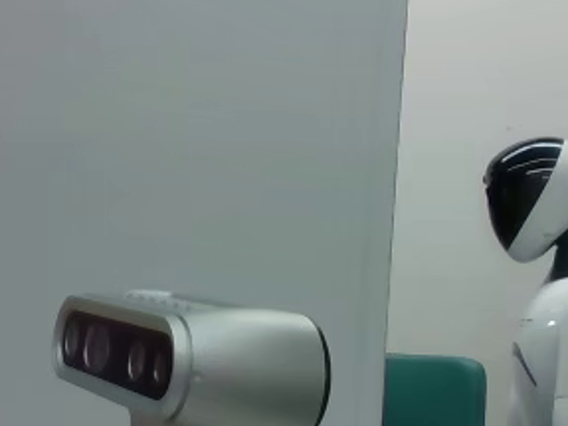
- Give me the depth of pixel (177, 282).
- 793 mm
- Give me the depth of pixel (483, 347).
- 2467 mm
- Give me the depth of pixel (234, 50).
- 809 mm
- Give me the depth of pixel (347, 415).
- 775 mm
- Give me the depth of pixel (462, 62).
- 2572 mm
